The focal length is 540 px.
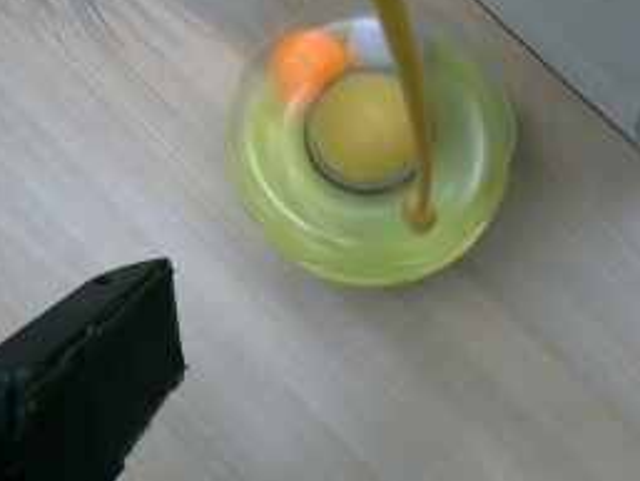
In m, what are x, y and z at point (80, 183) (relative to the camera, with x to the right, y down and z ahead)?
(-0.093, -0.023, 0.226)

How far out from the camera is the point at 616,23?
153mm

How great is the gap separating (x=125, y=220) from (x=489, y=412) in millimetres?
157

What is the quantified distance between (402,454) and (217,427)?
69mm

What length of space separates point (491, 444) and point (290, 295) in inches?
3.65

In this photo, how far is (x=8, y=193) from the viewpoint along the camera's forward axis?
0.230 metres

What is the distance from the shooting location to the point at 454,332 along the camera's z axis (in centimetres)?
19.8

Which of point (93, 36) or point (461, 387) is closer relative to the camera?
point (461, 387)

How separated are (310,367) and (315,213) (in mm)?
71

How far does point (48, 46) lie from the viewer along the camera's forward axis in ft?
0.776

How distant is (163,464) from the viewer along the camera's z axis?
0.208 m

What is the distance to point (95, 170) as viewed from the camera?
22.6 cm

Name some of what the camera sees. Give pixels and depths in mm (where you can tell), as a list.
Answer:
- round yellow-green toy [369, 150]: 155 mm
- thin yellow wand [399, 66]

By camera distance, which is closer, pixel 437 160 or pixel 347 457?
pixel 437 160

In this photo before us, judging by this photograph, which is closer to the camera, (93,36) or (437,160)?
(437,160)

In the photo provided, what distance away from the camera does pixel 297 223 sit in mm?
160

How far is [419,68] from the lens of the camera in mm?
155

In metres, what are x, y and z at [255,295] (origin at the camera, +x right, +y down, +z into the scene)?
(-0.024, 0.021, 0.211)
